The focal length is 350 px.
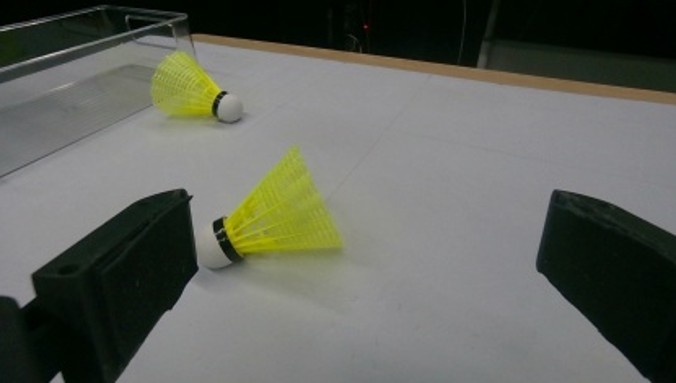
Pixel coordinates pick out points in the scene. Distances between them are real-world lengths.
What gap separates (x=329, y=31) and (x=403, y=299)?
1.64 metres

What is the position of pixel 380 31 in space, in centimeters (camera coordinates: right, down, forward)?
(20.7, -77.9, 172.5)

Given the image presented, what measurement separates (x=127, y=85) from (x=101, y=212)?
16.2 centimetres

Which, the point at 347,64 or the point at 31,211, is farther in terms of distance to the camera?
the point at 347,64

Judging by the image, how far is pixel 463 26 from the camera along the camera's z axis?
4.853ft

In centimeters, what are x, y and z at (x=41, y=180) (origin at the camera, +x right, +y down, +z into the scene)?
(-23.6, -0.9, 27.8)

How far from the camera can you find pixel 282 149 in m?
0.30

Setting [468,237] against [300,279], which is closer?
[300,279]

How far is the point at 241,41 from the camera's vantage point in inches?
22.54

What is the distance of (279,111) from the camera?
361mm

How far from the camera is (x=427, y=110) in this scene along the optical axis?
35.7 centimetres

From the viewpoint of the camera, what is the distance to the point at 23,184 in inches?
10.76

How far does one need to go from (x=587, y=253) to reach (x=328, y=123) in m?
0.28

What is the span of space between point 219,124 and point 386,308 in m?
0.25

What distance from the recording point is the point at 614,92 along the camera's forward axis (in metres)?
0.40

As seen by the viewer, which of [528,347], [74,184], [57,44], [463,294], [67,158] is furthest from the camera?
[57,44]

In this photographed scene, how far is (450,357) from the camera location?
0.16m

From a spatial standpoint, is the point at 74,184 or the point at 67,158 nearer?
the point at 74,184

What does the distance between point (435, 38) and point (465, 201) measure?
1.53 meters

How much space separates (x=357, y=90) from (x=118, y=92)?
9.57 inches

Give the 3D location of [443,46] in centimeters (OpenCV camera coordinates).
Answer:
(46.9, -64.2, 156.6)

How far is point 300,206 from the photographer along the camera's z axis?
188mm

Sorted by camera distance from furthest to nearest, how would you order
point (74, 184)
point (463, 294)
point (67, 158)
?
point (67, 158), point (74, 184), point (463, 294)
